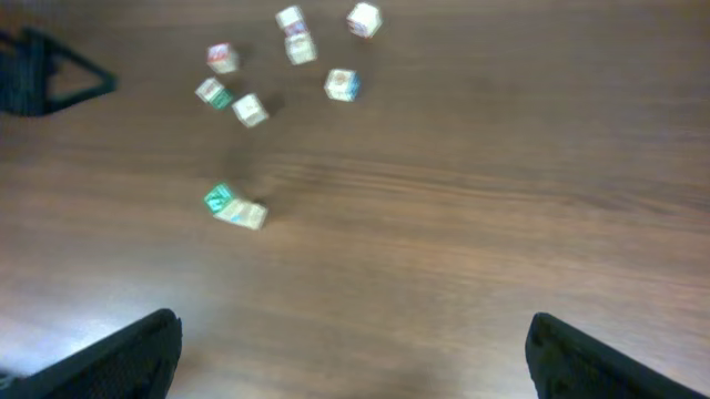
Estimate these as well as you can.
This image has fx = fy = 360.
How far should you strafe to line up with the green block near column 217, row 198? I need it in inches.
6.4 in left.
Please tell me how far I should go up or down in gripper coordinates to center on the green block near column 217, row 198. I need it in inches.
4.3 in down.
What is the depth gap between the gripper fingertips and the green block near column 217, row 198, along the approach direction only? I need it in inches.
About 12.6 in.
